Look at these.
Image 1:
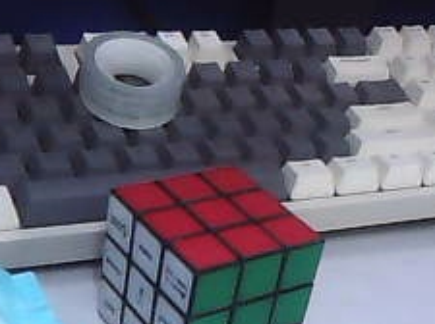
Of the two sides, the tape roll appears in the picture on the left.
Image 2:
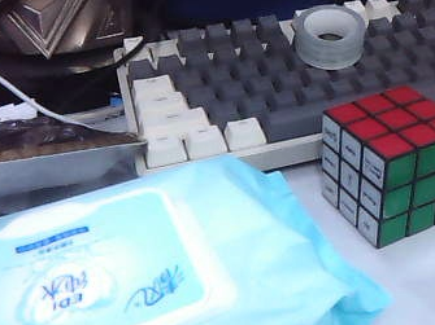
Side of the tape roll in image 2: right.
